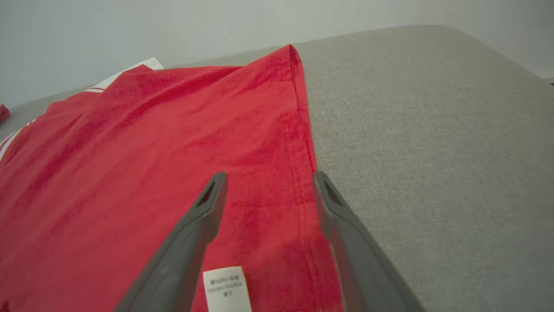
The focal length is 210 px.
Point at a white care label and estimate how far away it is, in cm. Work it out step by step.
Location: (226, 288)
Endpoints: (205, 295), (247, 288)
Span in pixels = sqrt((247 - 205)^2 + (295 - 288)^2) = 43 px
Physical span ≈ 2.6 cm
Depth = focal length * physical span / span in pixels = 210 * 2.6 / 43 = 12.7 cm
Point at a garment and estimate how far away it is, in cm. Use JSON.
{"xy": [108, 166], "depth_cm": 21.2}
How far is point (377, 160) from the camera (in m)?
0.179
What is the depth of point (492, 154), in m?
0.170
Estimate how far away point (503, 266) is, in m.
0.126
